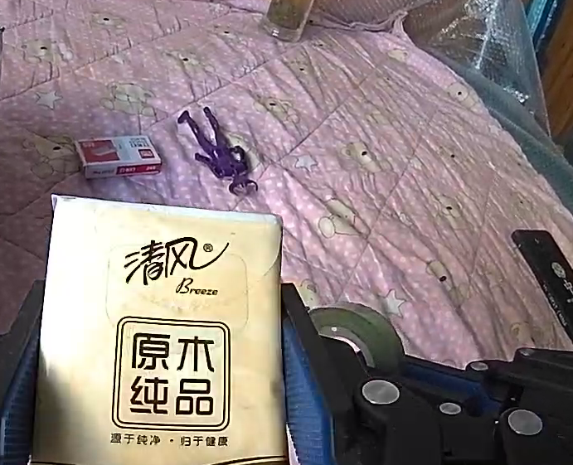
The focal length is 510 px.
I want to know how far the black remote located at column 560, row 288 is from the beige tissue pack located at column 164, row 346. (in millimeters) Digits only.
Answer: 594
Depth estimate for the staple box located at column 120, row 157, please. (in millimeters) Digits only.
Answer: 414
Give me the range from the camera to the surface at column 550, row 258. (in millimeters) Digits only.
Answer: 598
